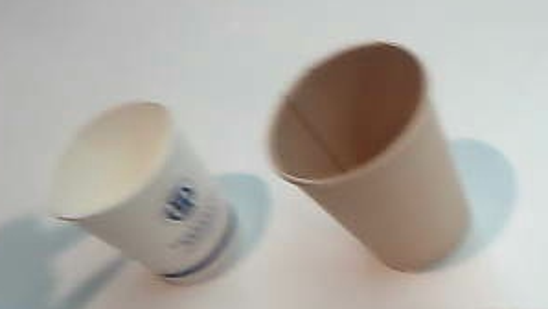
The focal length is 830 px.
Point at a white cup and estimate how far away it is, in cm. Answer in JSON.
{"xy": [149, 217], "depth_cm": 39.8}
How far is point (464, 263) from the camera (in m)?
0.396
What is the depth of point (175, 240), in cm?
41.6
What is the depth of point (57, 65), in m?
0.654
